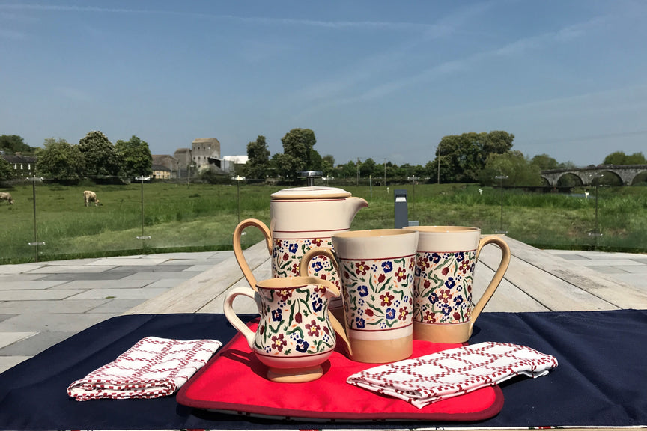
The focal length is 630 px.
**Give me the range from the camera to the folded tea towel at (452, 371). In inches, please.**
Roughly 25.2 in.

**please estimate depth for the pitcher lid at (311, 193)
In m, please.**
About 0.760 m from the camera.

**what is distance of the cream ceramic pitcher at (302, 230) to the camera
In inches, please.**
I'd estimate 29.6 in.

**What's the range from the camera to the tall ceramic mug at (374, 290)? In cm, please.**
Approximately 64.6 cm.

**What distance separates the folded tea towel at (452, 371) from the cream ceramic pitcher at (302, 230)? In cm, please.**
Around 24.4 cm, point to point.

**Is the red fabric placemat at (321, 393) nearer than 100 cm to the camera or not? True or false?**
True

